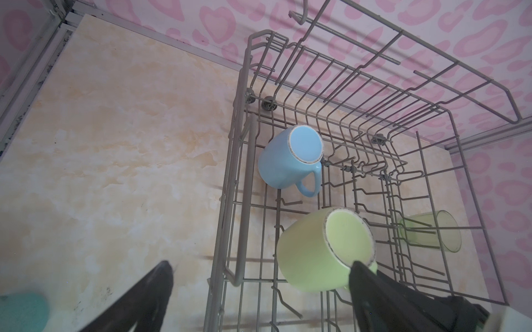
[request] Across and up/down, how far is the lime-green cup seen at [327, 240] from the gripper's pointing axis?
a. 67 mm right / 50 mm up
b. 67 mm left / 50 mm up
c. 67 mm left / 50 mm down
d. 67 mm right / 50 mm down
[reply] d. 67 mm right / 50 mm down
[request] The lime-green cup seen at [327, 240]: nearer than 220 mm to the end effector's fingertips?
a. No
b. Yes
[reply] b. Yes
